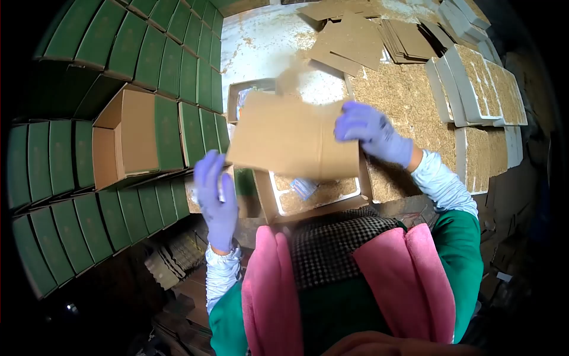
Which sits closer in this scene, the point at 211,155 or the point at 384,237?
the point at 384,237

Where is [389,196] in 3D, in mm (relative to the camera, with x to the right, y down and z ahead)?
(343, 79, 527)

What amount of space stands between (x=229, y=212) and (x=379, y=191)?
0.464m

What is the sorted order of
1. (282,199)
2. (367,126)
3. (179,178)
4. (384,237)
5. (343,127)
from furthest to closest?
(179,178) → (282,199) → (343,127) → (367,126) → (384,237)

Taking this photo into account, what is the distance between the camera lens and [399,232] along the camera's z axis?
23.8 cm

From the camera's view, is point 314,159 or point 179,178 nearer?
point 314,159

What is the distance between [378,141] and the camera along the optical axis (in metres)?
0.274

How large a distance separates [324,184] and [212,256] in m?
0.338

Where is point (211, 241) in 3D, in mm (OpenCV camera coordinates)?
(-140, 131, 309)

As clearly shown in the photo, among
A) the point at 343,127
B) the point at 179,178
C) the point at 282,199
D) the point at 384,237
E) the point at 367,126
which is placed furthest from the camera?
the point at 179,178

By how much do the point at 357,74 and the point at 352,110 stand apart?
1.100ft

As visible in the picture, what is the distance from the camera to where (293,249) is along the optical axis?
293 mm

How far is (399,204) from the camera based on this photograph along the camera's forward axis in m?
1.313

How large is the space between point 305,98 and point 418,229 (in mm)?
557

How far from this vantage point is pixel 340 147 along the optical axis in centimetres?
31.9

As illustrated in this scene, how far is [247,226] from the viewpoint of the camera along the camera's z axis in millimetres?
1558

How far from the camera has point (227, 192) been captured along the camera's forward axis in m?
0.296

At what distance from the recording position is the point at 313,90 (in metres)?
0.615

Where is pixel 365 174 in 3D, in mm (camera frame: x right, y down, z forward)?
(257, 7, 543)

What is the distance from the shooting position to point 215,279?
12.49 inches

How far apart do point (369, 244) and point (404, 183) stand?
40.1cm

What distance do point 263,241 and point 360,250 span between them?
158 millimetres
